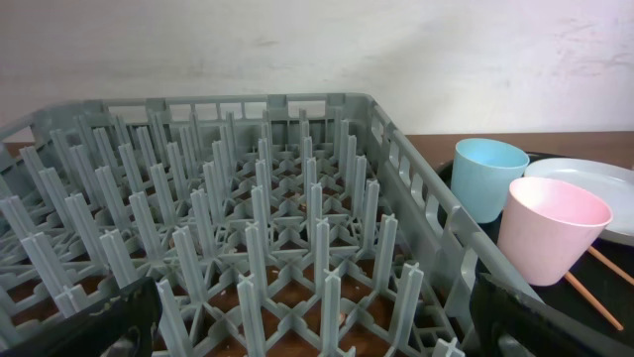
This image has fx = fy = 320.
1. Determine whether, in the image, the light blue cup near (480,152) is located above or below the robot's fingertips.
Above
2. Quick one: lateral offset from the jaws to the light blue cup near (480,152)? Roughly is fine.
Right: 20 centimeters
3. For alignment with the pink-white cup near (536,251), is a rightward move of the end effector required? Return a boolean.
True
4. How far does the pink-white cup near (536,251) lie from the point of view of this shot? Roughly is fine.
28 centimeters
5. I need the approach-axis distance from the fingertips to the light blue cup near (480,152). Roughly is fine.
30 centimeters
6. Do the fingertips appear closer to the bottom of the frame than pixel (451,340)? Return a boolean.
False
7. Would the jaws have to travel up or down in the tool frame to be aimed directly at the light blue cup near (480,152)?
Down
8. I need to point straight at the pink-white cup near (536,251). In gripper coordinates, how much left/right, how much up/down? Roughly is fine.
Right: 19 centimeters and down: 11 centimeters
